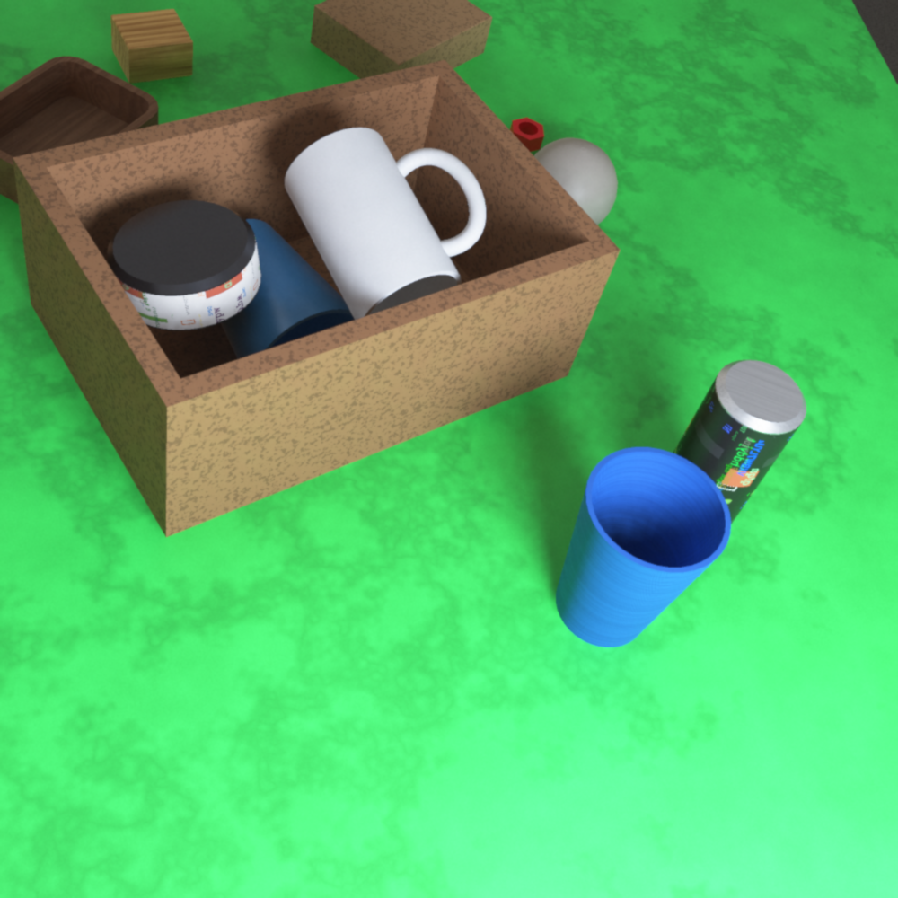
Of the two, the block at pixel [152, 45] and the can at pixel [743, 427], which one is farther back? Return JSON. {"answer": "block"}
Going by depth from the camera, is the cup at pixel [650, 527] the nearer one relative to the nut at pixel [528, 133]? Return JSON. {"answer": true}
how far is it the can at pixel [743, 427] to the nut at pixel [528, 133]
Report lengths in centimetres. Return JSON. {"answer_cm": 42.2}
